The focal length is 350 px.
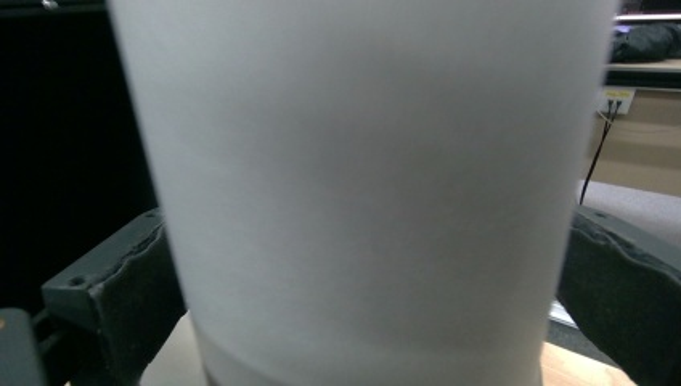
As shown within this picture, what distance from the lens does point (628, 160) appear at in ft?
3.973

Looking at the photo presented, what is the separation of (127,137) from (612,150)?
1588mm

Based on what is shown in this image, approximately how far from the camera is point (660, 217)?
5.197 feet

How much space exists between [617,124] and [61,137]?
1670 millimetres

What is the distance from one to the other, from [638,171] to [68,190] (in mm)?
1778

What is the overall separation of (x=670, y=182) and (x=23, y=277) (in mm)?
1942

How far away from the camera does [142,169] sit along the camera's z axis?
1052mm

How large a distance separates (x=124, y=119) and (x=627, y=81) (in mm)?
1304

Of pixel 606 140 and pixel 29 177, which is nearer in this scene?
pixel 29 177

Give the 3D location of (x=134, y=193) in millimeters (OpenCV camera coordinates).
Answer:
(-616, 4, 1042)

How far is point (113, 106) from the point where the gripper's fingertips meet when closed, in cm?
107.2

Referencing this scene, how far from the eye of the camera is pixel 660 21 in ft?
3.958

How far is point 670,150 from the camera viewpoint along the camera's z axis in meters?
1.140

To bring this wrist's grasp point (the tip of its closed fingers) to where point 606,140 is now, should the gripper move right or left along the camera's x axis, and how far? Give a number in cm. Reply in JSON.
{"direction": "right", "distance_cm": 92.9}

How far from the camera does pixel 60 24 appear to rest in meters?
0.804

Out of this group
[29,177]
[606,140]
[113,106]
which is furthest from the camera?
[606,140]

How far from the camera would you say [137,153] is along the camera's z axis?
1.030 m

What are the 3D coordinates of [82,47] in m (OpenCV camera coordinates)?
(-0.633, -0.358, 0.854)

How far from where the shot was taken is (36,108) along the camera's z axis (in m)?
0.808

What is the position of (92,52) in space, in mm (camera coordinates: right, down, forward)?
(-623, -353, 872)

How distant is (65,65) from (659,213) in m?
2.302

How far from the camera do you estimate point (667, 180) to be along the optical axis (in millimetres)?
1181

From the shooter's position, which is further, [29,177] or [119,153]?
[119,153]

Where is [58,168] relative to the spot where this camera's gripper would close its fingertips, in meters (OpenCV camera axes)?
(-0.716, -0.068, 0.759)

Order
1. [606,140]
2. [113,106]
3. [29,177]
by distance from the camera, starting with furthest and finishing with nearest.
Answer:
[606,140] > [113,106] > [29,177]
